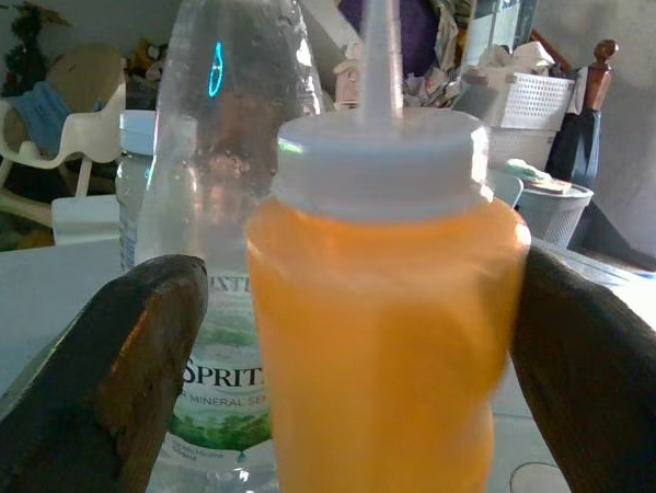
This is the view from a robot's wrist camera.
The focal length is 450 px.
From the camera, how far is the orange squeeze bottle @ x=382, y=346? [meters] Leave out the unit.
0.067
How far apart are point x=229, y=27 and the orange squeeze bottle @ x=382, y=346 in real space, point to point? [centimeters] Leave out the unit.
9.7
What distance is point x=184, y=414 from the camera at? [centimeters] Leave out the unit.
14.3
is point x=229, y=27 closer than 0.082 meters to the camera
No
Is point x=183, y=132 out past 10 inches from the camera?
No
